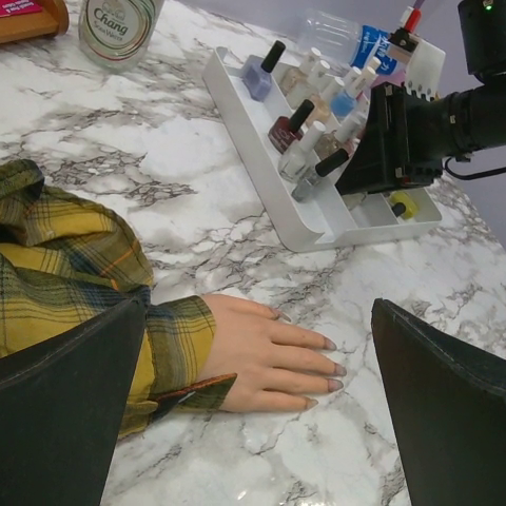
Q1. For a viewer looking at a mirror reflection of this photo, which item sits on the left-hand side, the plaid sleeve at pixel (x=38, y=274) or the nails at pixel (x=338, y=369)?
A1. the nails

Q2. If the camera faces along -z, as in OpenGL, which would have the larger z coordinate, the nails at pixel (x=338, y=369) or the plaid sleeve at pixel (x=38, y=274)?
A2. the plaid sleeve

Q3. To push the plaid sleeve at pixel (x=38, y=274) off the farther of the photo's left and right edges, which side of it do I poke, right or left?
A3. left

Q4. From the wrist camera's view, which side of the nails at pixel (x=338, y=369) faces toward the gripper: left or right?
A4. left

